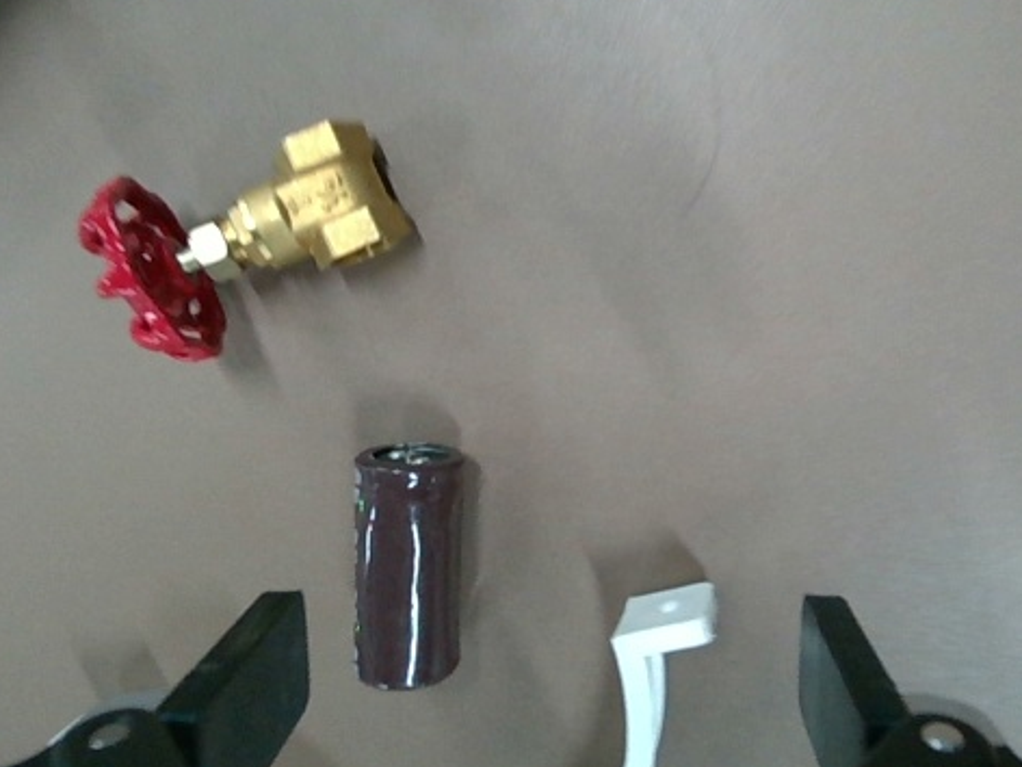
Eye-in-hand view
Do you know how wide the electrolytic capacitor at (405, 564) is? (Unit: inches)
roughly 1.1 inches

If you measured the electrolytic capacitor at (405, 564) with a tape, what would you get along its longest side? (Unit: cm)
roughly 6.5 centimeters

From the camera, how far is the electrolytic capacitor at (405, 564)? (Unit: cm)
roughly 22.4 centimeters

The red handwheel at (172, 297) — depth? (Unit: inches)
roughly 8.5 inches

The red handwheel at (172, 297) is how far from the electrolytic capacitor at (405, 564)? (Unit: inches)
roughly 3.6 inches

